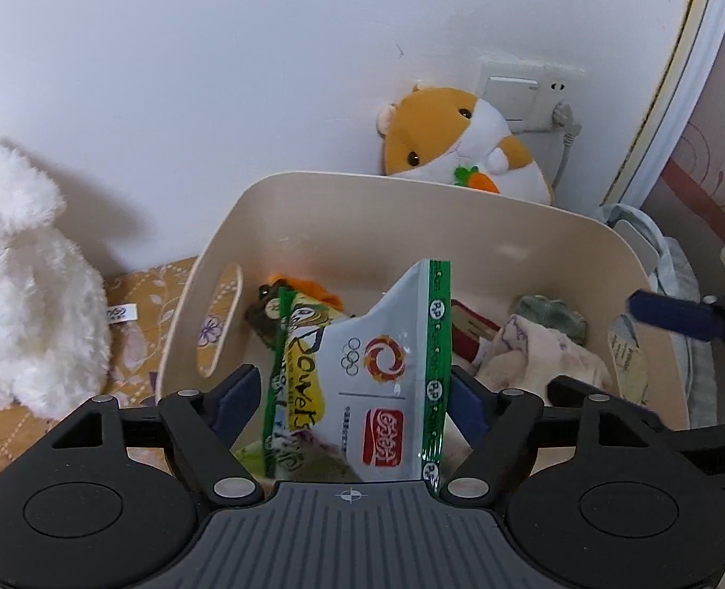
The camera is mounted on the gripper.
How far does the camera sit from the orange hamster plush at (459, 142) in centimeters? Tell me briefly.
Answer: 28.9 centimeters or so.
Point to a cream plastic bin, then give the depth in centimeters.
Answer: (353, 207), 29.0 centimeters
How much distance separates the camera from the spot at (679, 274) in centimeters? Tell me briefly.
Answer: Around 45.3 centimeters.
Report the depth value at the spot at (92, 332). [centimeters] Tell me briefly.
Answer: 26.2 centimeters from the camera.
